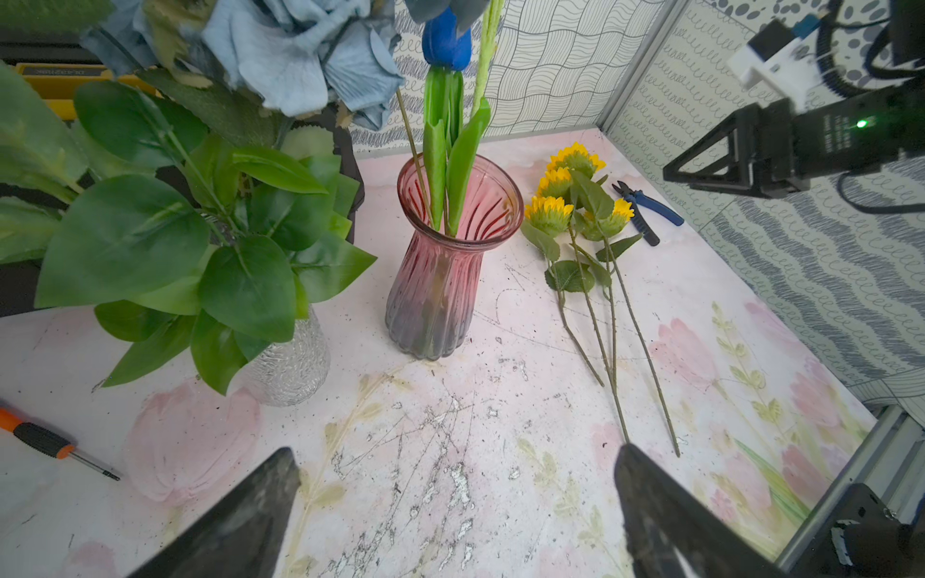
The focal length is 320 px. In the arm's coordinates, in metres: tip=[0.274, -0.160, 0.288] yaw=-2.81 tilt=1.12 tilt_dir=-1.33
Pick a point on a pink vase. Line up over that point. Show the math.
Pink vase: at (431, 295)
Where the gripper would land: (399, 518)
Gap right in the picture ≈ 0.006 m
Gap up in the picture ≈ 0.156 m
Picture right, in the arm's axes = (cos(yaw), sin(yaw)) = (cos(-2.81), sin(-2.81)) = (-0.946, -0.326)
Picture up, in the arm's axes = (-sin(yaw), cos(yaw)) = (0.326, -0.946)
Move = gap right · picture right + gap up · picture up = 0.006 · (-0.946, -0.326) + 0.156 · (0.326, -0.946) = (0.045, -0.150) m
New position = tip + move = (0.274, -0.160) + (0.045, -0.150) = (0.319, -0.310) m
Length of the move = √(0.045² + (-0.150)²) = 0.157 m
Lined up before moving (within 0.02 m)? 0.157 ≥ 0.02, so no
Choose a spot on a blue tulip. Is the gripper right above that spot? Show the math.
Blue tulip: at (448, 51)
Where the gripper would land: (399, 518)
Gap right in the picture ≈ -0.010 m, after correcting for the viewing angle (in raw pixels, the point is right of the landing spot)
Gap up in the picture ≈ 0.214 m
Picture right, in the arm's axes = (cos(yaw), sin(yaw)) = (cos(-2.81), sin(-2.81)) = (-0.946, -0.326)
Picture up, in the arm's axes = (-sin(yaw), cos(yaw)) = (0.326, -0.946)
Move = gap right · picture right + gap up · picture up = -0.010 · (-0.946, -0.326) + 0.214 · (0.326, -0.946) = (0.079, -0.199) m
New position = tip + move = (0.274, -0.160) + (0.079, -0.199) = (0.353, -0.359) m
Length of the move = √(0.079² + (-0.199)²) = 0.214 m
Lined up (within 0.02 m)? 0.214 ≥ 0.02, so no
